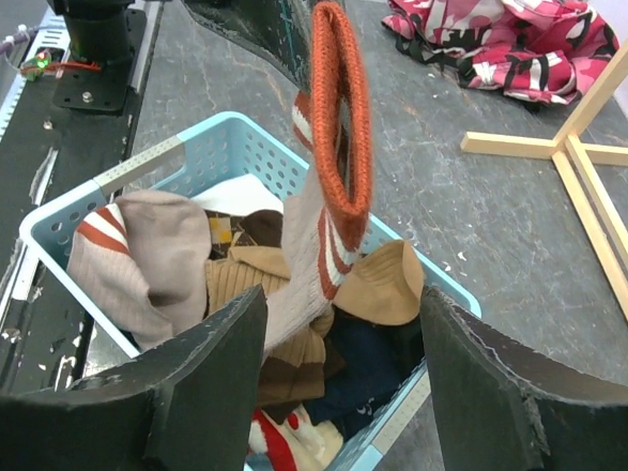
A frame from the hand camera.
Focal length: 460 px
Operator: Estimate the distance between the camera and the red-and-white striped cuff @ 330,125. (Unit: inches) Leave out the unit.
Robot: 5
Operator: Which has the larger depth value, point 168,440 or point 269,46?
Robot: point 269,46
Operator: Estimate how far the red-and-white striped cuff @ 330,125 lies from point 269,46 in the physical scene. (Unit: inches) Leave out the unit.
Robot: 2
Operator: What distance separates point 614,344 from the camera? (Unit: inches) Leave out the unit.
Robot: 18
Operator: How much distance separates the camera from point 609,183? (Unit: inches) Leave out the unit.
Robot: 23
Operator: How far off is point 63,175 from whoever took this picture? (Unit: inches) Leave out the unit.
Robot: 19
